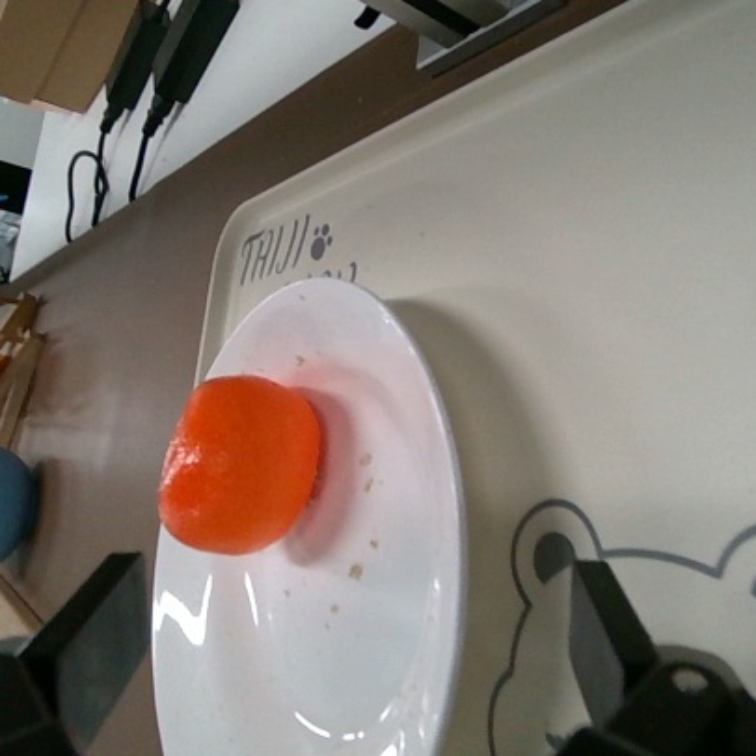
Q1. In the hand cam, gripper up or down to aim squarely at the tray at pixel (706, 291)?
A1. It's up.

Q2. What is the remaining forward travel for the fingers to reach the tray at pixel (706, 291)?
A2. The tray at pixel (706, 291): 0.04 metres.

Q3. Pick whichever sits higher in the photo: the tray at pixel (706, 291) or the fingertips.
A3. The tray at pixel (706, 291) is higher in the photo.

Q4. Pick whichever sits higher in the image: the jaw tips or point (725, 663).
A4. The jaw tips are higher in the image.

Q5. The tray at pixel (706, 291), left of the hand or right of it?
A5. It's right for the tray at pixel (706, 291).

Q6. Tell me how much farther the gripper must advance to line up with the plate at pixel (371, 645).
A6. I'd say 0.09 metres.

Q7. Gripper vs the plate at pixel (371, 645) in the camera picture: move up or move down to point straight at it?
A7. Looks like down.

